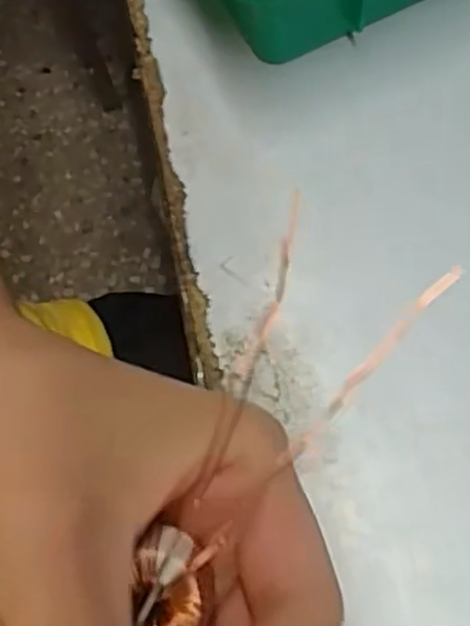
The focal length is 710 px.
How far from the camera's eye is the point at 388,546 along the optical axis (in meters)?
0.21

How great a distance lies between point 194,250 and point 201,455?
0.10m

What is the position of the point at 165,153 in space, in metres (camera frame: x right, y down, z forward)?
(-0.026, -0.061, 0.261)

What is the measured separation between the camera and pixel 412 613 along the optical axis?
207 millimetres

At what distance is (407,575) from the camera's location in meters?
0.21

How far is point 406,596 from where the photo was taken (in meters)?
0.21

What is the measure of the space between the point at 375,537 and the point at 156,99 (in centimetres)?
17.2

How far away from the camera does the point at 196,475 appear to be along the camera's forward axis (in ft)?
0.53

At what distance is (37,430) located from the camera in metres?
0.15

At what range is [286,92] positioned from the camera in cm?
26.3

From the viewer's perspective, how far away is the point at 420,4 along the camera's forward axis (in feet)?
0.90

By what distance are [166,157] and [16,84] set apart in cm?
103.9

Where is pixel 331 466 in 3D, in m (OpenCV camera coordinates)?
(0.029, 0.043, 0.219)

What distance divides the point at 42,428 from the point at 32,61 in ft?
3.85

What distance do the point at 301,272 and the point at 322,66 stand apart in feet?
0.28

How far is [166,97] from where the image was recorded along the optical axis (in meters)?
0.27

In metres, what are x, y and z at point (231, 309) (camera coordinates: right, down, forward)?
(-0.001, -0.003, 0.238)

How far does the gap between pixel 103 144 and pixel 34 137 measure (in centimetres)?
12.5
